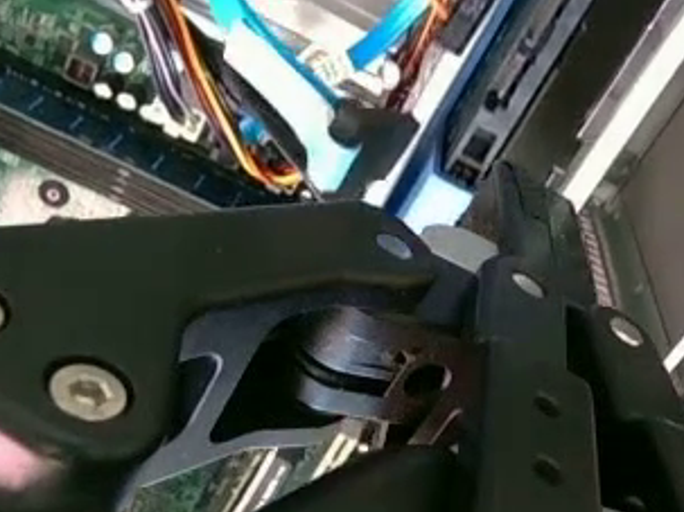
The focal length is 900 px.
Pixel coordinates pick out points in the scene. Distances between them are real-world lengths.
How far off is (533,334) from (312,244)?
0.093 ft

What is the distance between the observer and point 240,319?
95mm

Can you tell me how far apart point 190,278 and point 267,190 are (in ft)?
0.866

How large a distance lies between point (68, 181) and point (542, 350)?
0.973 ft

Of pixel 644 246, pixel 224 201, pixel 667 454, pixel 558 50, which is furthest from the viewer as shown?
pixel 224 201

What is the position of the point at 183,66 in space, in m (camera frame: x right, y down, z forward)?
(-0.048, -0.059, 0.288)

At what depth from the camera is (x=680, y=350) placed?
19.9 cm

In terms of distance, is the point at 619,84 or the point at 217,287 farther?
the point at 619,84

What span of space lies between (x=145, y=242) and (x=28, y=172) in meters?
0.302

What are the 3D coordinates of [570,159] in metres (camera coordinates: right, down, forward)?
(0.051, -0.022, 0.197)

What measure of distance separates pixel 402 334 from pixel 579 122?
0.101 metres

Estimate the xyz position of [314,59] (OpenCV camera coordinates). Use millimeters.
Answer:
(-8, -64, 296)

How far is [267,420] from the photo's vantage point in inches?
4.29

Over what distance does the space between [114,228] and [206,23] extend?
0.877 feet

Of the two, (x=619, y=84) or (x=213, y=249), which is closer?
(x=213, y=249)

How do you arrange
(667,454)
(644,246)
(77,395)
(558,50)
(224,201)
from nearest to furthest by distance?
(77,395), (667,454), (558,50), (644,246), (224,201)

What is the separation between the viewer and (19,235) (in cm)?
8.7

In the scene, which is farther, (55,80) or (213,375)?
(55,80)

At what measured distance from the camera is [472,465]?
8.1 centimetres

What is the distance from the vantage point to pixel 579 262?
0.453 feet

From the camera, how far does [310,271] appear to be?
10.2 centimetres

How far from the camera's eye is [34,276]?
0.271ft

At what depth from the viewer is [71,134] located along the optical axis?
1.092 feet
